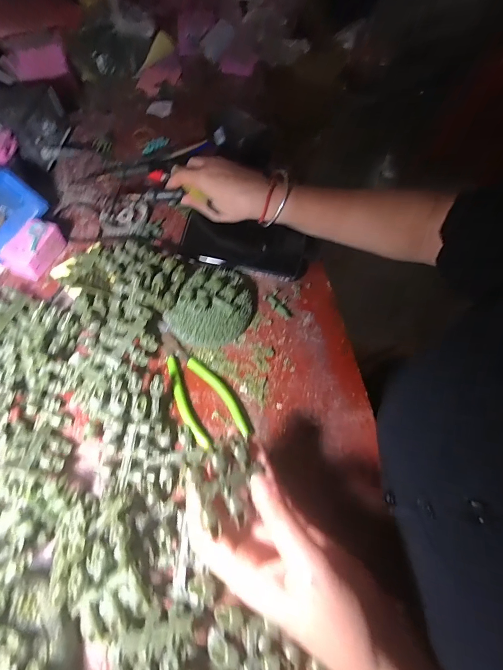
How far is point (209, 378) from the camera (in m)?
0.368
